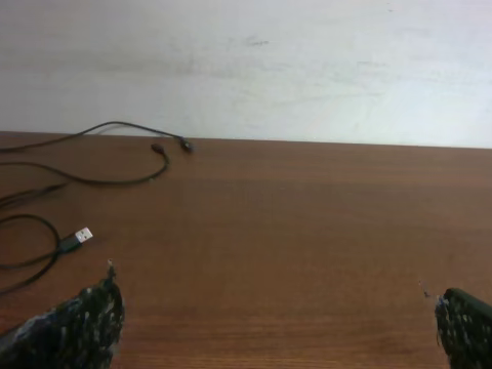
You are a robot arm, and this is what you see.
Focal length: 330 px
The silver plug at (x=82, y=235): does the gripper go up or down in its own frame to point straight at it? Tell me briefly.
Move the gripper down.
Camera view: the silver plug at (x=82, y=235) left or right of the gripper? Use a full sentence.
From the hand's current position, the silver plug at (x=82, y=235) is to the left.
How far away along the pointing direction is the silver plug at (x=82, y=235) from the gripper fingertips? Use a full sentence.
Only counting the approach direction, the silver plug at (x=82, y=235) is forward of the fingertip plane by 217 mm.
